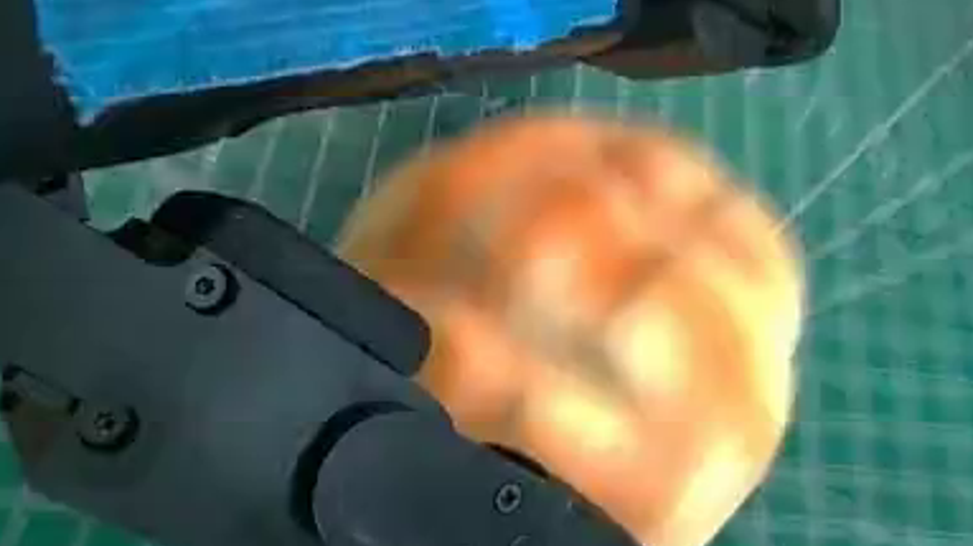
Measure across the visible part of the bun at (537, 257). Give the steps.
Physical size ≈ 6.7 cm
Endpoints: (399, 163), (785, 427)
Apparent size = √((785 − 399)² + (427 − 163)²) = 468 px
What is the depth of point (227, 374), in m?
0.078
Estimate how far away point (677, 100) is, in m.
0.206
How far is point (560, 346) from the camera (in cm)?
12.3
